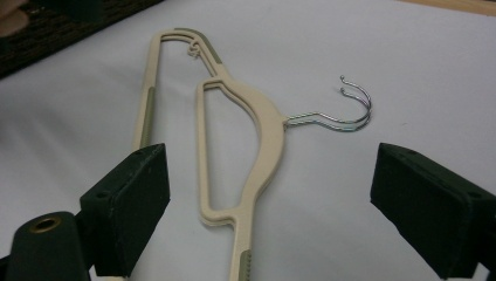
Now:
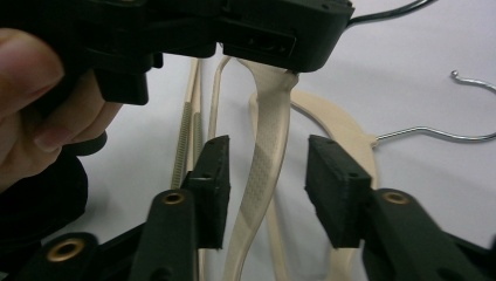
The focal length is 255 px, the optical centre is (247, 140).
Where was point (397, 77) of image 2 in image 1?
[308, 80]
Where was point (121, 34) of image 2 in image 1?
moved
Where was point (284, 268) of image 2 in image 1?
[207, 200]
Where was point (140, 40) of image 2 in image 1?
moved
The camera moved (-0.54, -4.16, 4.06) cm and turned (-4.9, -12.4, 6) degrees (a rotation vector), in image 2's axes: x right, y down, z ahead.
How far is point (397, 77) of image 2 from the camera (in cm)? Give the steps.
Same point in image 1: (308, 80)
Lens distortion: small
Corrected for the turn = (308, 80) rotated by (4.9, 12.4, -6) degrees = (364, 41)
Parallax in y = 41 − 77 = -36 px
Pixels from centre = 41 − 140 = -99 px
Depth = (focal length × move down − pixels from centre × move ahead) / parallax = (255 × (-4.16) − (-99) × 4.06) / (-36) = (-1060.8 − (-401.94)) / (-36) = -658.86 / (-36) = 18.3 cm
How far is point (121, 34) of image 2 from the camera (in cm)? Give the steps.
Same point in image 1: it moved, so can't triangulate
Depth ≈ 6.5 cm
